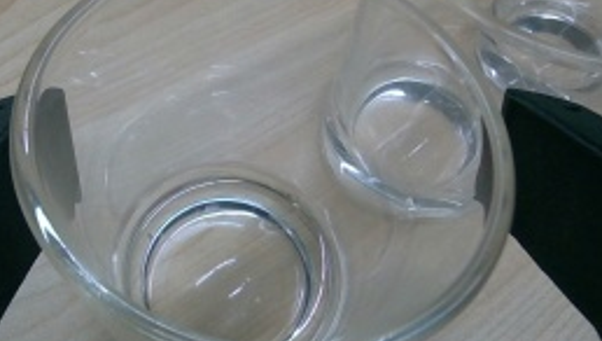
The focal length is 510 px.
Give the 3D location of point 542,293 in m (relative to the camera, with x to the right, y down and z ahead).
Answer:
(0.074, 0.037, 0.168)

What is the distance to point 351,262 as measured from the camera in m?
0.147

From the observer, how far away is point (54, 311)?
13.3cm

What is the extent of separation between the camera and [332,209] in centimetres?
15.7

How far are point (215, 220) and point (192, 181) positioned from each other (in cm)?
1.4

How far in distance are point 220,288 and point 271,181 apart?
1.45 inches

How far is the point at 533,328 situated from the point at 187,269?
104mm

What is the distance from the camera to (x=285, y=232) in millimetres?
156

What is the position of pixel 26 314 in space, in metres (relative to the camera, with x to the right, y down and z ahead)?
(-0.073, 0.039, 0.131)

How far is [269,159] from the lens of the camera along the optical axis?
16.3 centimetres

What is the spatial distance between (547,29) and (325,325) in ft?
0.504

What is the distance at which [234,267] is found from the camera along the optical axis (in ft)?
0.493

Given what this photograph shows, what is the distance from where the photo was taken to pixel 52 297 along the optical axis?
135 mm

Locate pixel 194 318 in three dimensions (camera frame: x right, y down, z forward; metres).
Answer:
(-0.030, 0.041, 0.141)

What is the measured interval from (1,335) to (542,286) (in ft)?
0.520

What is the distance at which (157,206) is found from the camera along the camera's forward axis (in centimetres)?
14.5

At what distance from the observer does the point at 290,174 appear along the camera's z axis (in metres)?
0.163
